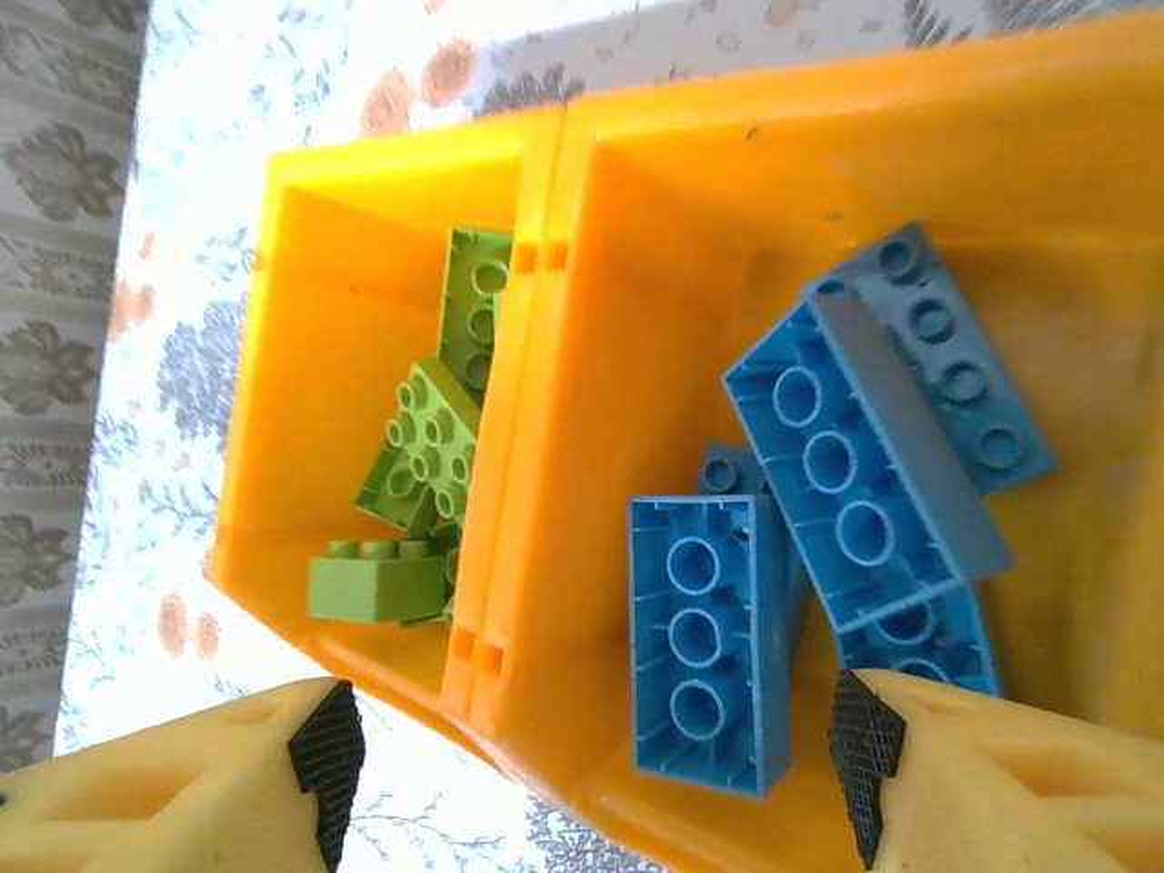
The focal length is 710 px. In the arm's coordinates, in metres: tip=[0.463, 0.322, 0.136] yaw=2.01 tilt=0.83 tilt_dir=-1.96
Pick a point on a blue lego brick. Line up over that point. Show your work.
Blue lego brick: pixel (892, 526)
Spot straight below the gripper: (854, 617)
Offset right in the image ≈ 0.022 m
Offset up in the image ≈ 0.023 m
Image right, in the arm's axes = (cos(yaw), sin(yaw)) = (cos(2.01), sin(2.01)) = (-0.425, 0.905)
Image up, in the arm's axes = (-sin(yaw), cos(yaw)) = (-0.905, -0.425)
Move = offset right * image right + offset up * image up = 0.022 * (-0.425, 0.905) + 0.023 * (-0.905, -0.425) = (-0.030, 0.010) m
Target = tip + move = (0.463, 0.322) + (-0.030, 0.010) = (0.433, 0.332) m
Length of the move = sqrt((-0.030)^2 + 0.010^2) = 0.032 m
Lined up before the move (within 0.02 m)? 0.032 >= 0.02, so no
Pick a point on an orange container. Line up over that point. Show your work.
Orange container: pixel (701, 199)
Spot straight below the gripper: (854, 617)
Offset right in the image ≈ -0.015 m
Offset up in the image ≈ 0.101 m
Image right, in the arm's axes = (cos(yaw), sin(yaw)) = (cos(2.01), sin(2.01)) = (-0.425, 0.905)
Image up, in the arm's axes = (-sin(yaw), cos(yaw)) = (-0.905, -0.425)
Move = offset right * image right + offset up * image up = -0.015 * (-0.425, 0.905) + 0.101 * (-0.905, -0.425) = (-0.085, -0.057) m
Target = tip + move = (0.463, 0.322) + (-0.085, -0.057) = (0.378, 0.265) m
Length of the move = sqrt((-0.085)^2 + (-0.057)^2) = 0.102 m
Lined up before the move (within 0.02 m)? 0.102 >= 0.02, so no
